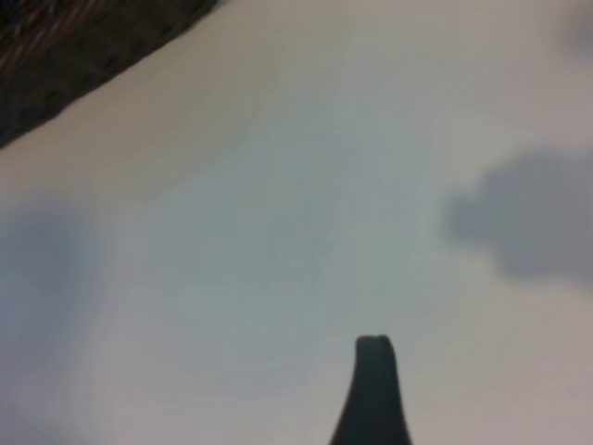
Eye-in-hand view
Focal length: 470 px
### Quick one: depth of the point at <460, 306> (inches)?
roughly 11.0 inches

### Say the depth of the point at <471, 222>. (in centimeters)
roughly 29.1 centimeters

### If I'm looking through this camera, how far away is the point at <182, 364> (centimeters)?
roughly 30.5 centimeters

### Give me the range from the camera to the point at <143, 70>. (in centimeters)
roughly 37.9 centimeters

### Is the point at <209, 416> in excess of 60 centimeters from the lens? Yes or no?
no

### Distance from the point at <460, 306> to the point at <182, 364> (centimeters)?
roughly 17.6 centimeters

